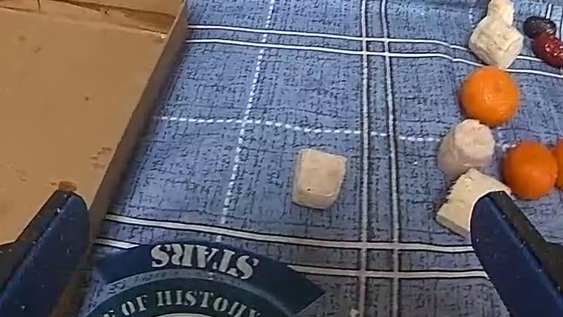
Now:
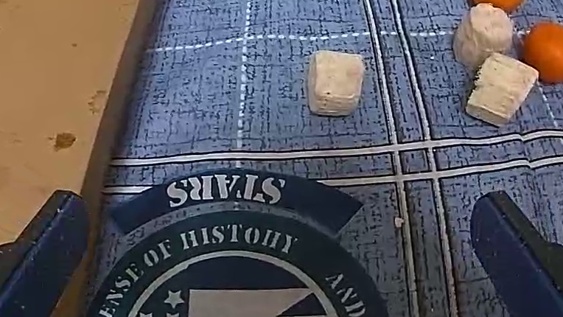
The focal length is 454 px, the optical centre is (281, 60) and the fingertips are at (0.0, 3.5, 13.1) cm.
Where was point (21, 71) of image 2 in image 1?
[34, 113]
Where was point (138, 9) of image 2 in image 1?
[151, 76]
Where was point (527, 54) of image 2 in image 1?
[506, 168]
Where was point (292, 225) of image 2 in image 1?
[258, 301]
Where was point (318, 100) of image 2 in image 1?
[299, 194]
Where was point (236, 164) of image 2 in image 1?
[216, 239]
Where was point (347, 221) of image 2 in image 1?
[307, 305]
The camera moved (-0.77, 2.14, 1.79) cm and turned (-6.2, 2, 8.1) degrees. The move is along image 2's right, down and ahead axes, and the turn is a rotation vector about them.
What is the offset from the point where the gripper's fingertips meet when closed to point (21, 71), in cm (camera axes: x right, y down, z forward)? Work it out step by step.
Same point in image 1: (34, 113)
Lens distortion: too large to triangulate
Estimated depth ≈ 22.7 cm
Right of the camera ≈ -14.8 cm
Down from the camera ≈ 0.6 cm
Offset = (right, down, depth) - fingertips = (-14.8, 0.6, 22.7) - (0.0, 3.5, 13.1) = (-14.8, -2.9, 9.6) cm
Would closing now pinch that exact spot? no
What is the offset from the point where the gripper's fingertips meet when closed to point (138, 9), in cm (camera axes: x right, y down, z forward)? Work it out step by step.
Same point in image 1: (151, 76)
Lens distortion: too large to triangulate
Estimated depth ≈ 21.2 cm
Right of the camera ≈ -7.0 cm
Down from the camera ≈ -2.5 cm
Offset = (right, down, depth) - fingertips = (-7.0, -2.5, 21.2) - (0.0, 3.5, 13.1) = (-7.0, -6.0, 8.1) cm
Would closing now pinch that exact spot? no
